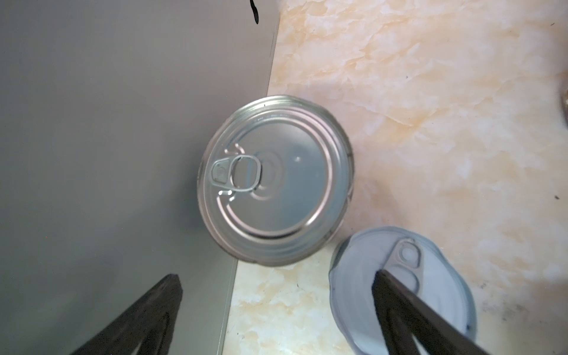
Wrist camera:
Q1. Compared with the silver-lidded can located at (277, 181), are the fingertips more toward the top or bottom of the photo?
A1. Bottom

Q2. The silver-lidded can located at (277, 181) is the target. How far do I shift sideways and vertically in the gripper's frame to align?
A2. Right by 0.002 m / up by 0.034 m

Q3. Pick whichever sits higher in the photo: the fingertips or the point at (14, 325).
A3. The fingertips

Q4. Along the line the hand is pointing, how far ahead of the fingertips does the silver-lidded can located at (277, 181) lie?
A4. 0.029 m

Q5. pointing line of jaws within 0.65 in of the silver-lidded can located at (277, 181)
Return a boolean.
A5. False

